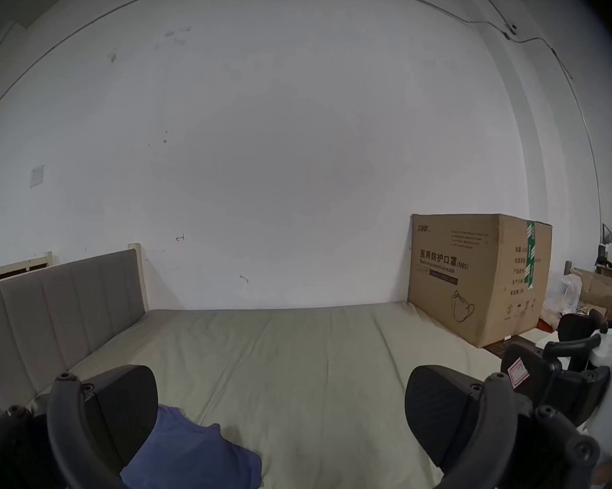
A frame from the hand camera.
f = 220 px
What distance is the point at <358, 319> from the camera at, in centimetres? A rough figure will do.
98cm.

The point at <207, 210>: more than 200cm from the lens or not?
No.

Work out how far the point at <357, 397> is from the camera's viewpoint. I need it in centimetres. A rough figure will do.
47cm.

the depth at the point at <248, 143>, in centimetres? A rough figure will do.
105cm.

